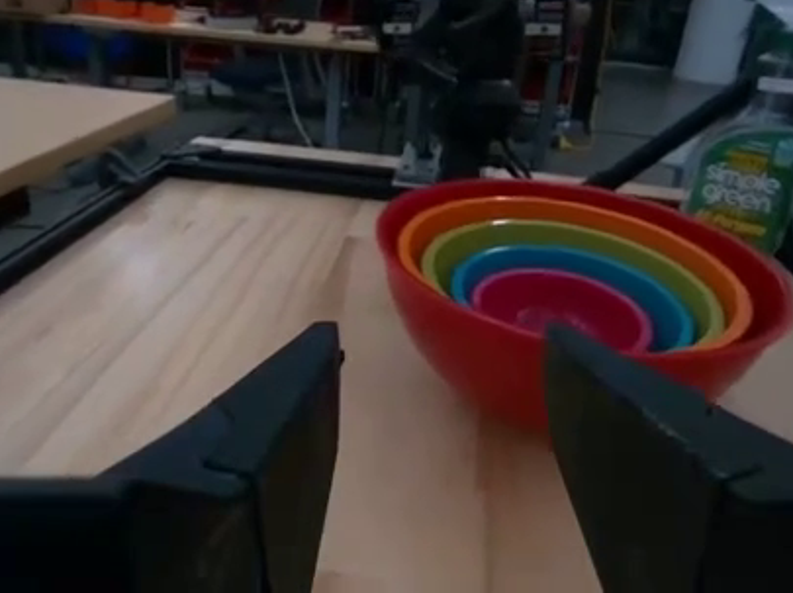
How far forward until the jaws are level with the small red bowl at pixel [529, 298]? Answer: About 0.319 m, forward only.
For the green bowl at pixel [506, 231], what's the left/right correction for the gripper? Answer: From here, 0.073 m to the right.
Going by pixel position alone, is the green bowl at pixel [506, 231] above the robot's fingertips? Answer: Yes.
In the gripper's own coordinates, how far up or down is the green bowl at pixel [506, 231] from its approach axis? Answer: For the arm to point straight at the green bowl at pixel [506, 231], its up/down shift in the gripper frame is 0.100 m down.
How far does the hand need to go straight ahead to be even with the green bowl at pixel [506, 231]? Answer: 0.365 m along the approach axis.
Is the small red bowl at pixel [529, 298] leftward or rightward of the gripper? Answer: I'm going with right.
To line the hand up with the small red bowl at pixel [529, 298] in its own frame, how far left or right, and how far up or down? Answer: It's 0.084 m to the right and 0.135 m down in the gripper's frame.
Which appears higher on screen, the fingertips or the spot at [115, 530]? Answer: In the picture, the fingertips appear higher than the spot at [115, 530].
